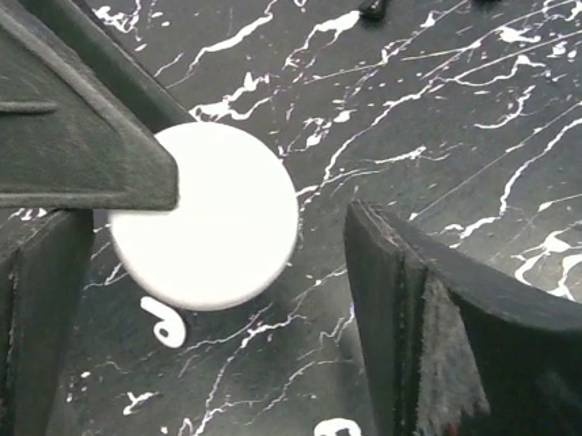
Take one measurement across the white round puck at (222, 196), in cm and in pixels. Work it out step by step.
Real size ~ 4.7 cm
Edges: (161, 299), (257, 140)
Size in the image = sqrt((257 - 161)**2 + (299 - 140)**2) = 186 px
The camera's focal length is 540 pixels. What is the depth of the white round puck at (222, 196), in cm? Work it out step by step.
Depth = focal length * real size / size in the image = 540 * 4.7 / 186 = 13.6 cm
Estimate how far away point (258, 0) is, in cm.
36.0
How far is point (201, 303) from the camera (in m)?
0.136
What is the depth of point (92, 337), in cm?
27.9
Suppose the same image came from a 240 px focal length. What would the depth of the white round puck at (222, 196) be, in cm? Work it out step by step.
Depth = focal length * real size / size in the image = 240 * 4.7 / 186 = 6.1 cm
